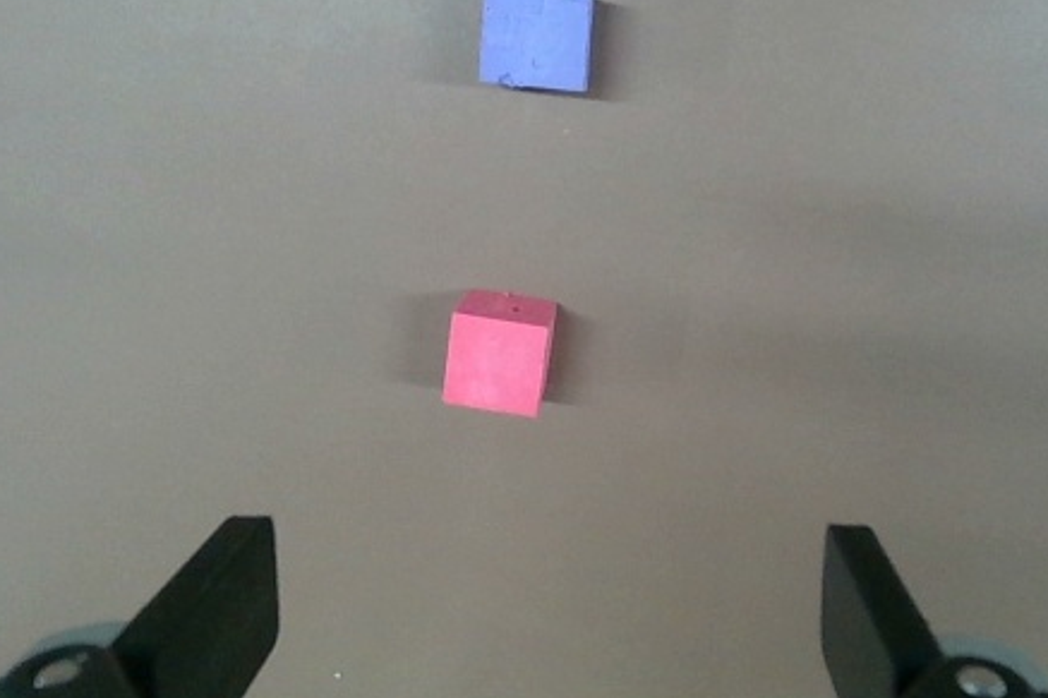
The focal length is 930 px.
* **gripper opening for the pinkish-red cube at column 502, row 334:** 2.4 inches
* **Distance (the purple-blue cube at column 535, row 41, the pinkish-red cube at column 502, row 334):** 6.9 inches
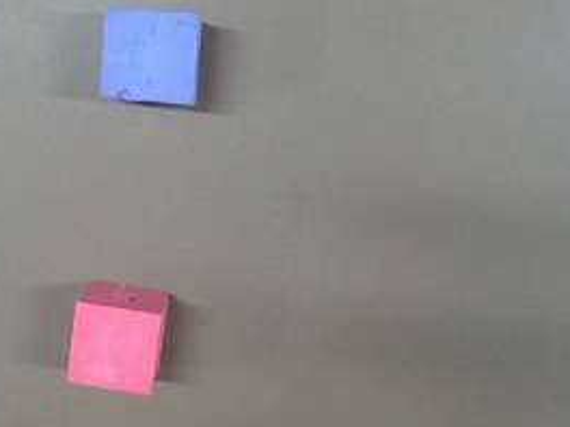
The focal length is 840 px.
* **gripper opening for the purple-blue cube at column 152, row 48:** 2.4 inches
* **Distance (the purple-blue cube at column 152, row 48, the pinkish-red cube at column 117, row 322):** 7.3 inches
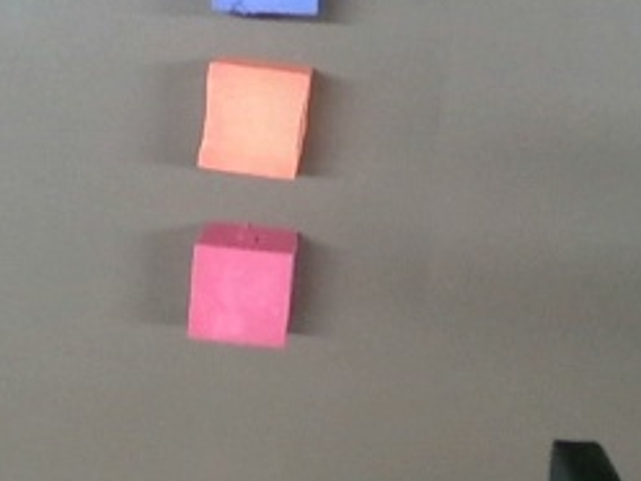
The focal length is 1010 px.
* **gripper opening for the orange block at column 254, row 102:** 2.3 inches
